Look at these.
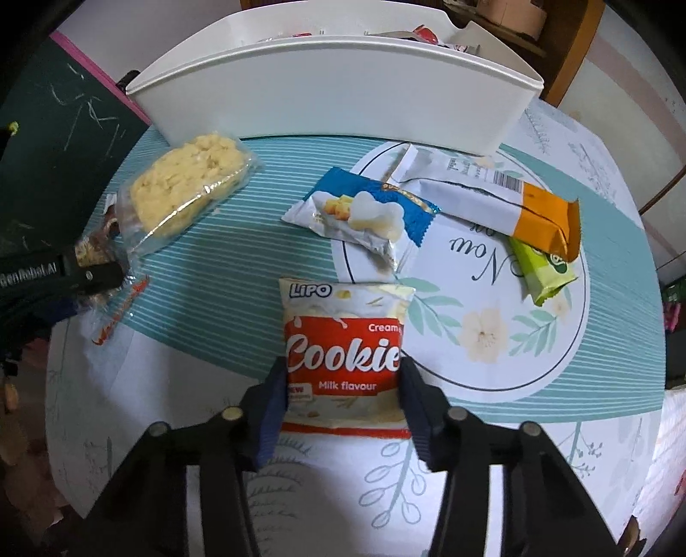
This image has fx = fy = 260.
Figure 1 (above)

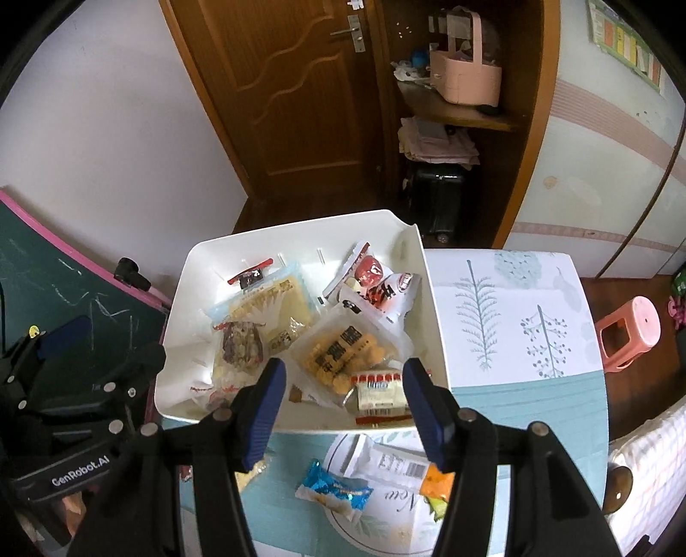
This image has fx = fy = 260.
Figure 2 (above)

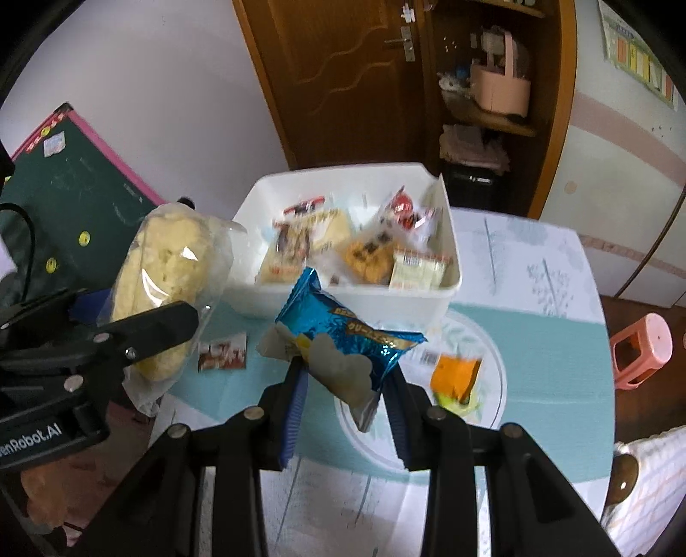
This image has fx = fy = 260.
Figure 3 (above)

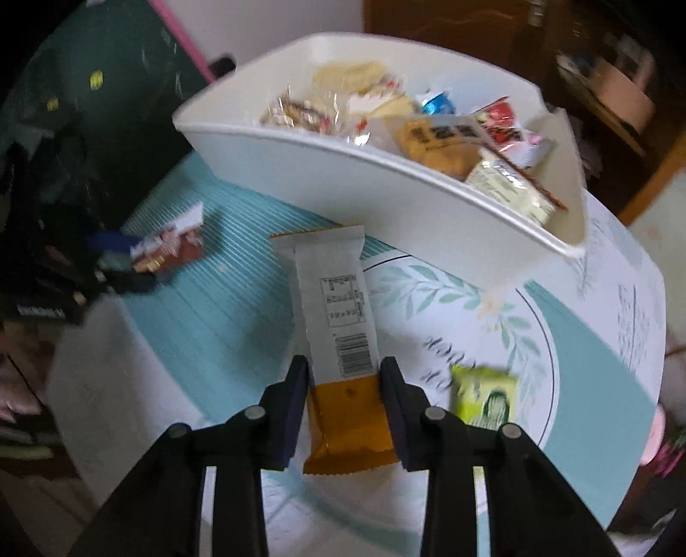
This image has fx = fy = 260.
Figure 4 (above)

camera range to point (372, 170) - 12 centimeters
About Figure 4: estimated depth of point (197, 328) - 18 centimeters
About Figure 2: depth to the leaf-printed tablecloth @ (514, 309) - 30 centimeters
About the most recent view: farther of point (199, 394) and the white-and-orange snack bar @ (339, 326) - Point (199, 394)
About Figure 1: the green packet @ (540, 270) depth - 12 centimeters
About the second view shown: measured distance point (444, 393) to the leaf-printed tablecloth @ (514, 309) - 29 centimeters
